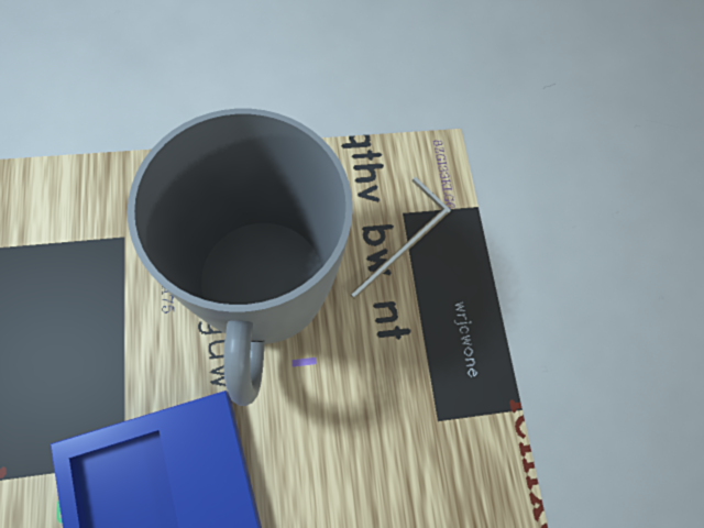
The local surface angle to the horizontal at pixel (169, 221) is 87°.
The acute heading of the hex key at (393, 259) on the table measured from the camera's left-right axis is 44°.
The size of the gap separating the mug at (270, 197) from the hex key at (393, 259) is 1.4 cm.
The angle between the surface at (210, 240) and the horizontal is 84°.
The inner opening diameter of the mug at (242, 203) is 7.9 cm.
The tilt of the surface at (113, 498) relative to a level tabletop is 0°.
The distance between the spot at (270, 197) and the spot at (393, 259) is 8.2 cm.
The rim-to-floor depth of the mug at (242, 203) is 10.1 cm.
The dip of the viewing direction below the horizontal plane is 71°.
